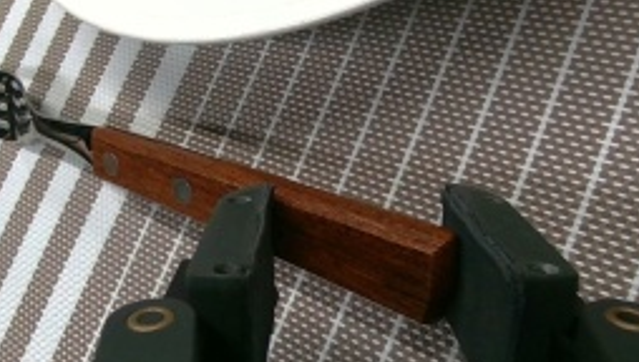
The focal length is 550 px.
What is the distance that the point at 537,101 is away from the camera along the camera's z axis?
0.387 ft

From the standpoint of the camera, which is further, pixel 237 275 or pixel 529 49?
pixel 529 49

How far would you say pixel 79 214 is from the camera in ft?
0.540

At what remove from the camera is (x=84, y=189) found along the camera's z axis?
167 millimetres

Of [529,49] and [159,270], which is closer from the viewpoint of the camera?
[529,49]

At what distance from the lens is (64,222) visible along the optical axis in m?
0.166

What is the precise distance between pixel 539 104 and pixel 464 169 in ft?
0.068

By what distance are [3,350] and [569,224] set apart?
161 mm

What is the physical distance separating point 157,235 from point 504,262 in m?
0.104

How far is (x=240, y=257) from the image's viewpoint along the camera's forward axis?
76 mm

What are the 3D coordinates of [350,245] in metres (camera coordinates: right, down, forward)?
(0.005, 0.011, 0.091)

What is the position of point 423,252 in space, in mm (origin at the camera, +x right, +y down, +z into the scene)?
(16, 11, 83)

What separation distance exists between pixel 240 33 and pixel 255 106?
4.0 centimetres

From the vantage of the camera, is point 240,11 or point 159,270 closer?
point 240,11

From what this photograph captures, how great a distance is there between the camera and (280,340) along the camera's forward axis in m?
0.126

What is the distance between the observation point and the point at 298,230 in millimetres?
98

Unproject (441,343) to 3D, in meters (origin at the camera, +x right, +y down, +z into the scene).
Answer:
(0.025, 0.033, 0.111)

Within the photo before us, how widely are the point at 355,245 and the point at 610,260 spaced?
51 mm

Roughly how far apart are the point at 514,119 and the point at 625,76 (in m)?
0.023

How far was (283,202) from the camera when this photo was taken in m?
0.098

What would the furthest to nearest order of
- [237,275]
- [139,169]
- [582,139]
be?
1. [139,169]
2. [582,139]
3. [237,275]

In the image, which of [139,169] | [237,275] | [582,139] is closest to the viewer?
[237,275]

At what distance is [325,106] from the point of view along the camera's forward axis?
0.458ft
